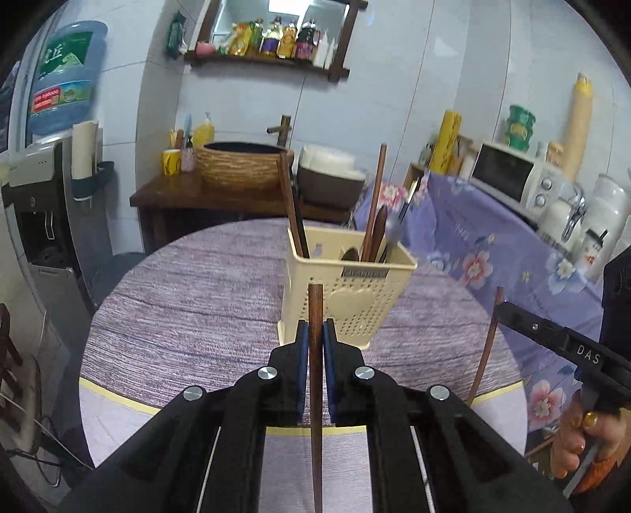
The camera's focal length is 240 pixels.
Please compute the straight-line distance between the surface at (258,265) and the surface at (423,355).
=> 13.2 inches
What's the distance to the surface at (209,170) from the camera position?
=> 28.0 inches
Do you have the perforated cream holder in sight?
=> yes
